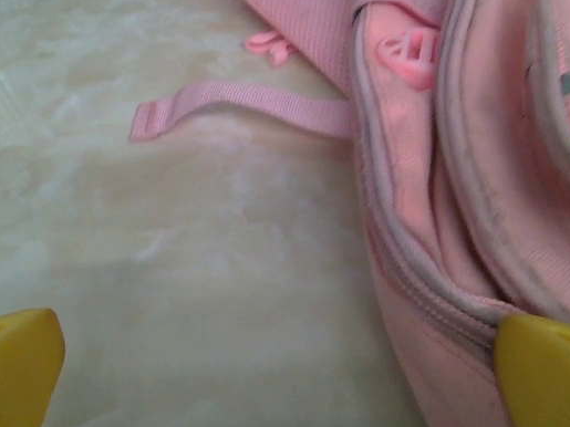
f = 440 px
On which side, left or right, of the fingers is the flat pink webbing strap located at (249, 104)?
left
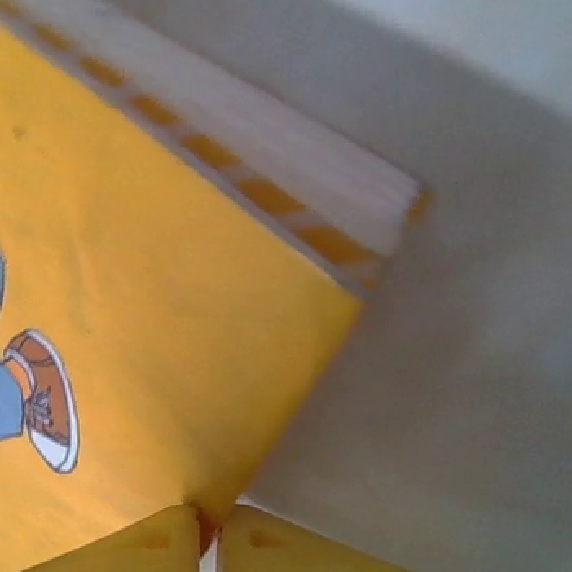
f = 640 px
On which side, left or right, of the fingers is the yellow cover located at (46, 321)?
left
